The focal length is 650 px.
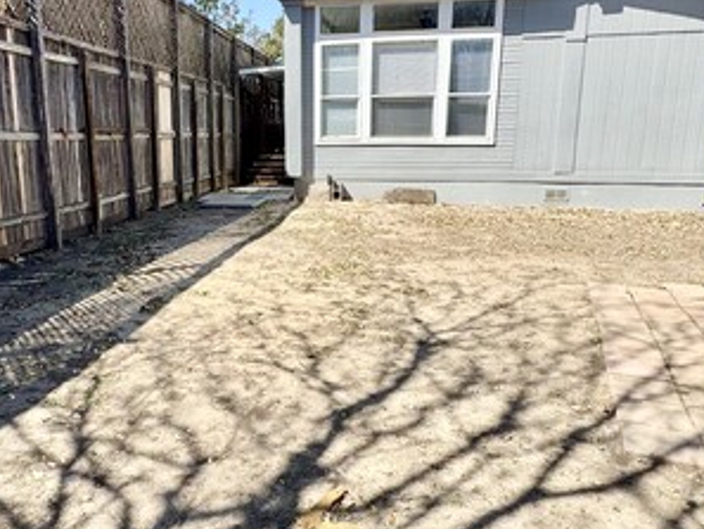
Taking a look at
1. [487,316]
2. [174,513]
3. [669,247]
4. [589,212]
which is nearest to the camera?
[174,513]

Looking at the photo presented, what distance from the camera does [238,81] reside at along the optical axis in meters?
15.0

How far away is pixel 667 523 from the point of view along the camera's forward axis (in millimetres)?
2409

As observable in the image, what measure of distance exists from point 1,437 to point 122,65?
6740 millimetres

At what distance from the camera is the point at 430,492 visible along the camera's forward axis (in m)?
2.50

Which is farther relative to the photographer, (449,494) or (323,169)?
(323,169)

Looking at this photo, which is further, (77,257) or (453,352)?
(77,257)

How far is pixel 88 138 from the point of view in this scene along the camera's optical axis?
291 inches

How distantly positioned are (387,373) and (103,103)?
19.8 feet

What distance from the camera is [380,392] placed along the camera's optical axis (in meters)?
3.37

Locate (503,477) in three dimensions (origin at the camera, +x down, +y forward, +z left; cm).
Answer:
(82, 263, -56)

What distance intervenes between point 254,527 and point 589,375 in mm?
2225

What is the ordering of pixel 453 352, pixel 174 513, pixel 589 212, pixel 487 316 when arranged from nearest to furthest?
pixel 174 513 → pixel 453 352 → pixel 487 316 → pixel 589 212

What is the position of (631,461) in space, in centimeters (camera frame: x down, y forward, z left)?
(79, 283, -109)

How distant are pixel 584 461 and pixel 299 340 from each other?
1859 mm

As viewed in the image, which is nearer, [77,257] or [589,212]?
[77,257]

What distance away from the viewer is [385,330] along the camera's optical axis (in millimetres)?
4379

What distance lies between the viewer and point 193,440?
109 inches

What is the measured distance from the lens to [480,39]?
10249 millimetres

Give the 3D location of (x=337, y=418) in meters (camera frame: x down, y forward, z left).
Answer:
(0.72, 3.06, 0.09)

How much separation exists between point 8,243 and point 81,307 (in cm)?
187

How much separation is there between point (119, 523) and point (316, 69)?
9.38 m

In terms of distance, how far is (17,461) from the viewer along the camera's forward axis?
8.14 feet
